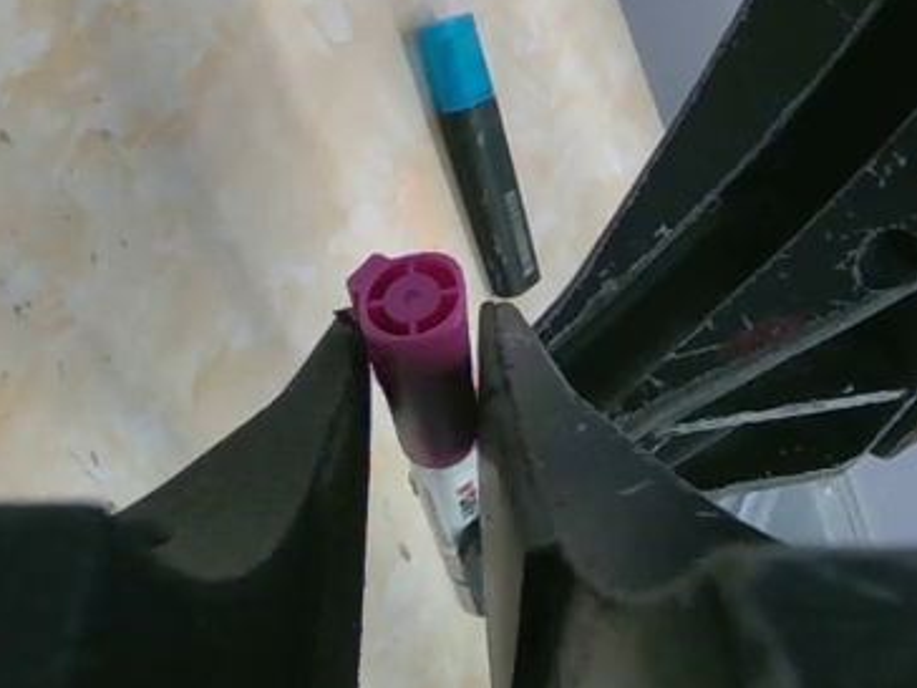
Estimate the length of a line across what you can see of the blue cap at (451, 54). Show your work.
Physical size ≈ 3.4 cm
Opposite edges: (442, 20), (467, 109)
Size in the image = sqrt((467 - 442)^2 + (109 - 20)^2) = 92 px
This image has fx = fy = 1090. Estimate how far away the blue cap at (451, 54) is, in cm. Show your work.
Depth = focal length * physical size / size in the image = 1090 * 3.4 / 92 = 40.3 cm
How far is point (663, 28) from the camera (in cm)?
59.0
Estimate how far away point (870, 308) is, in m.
0.15
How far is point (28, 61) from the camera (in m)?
0.27
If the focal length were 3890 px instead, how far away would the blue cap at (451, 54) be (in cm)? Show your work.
Depth = focal length * physical size / size in the image = 3890 * 3.4 / 92 = 143.8 cm
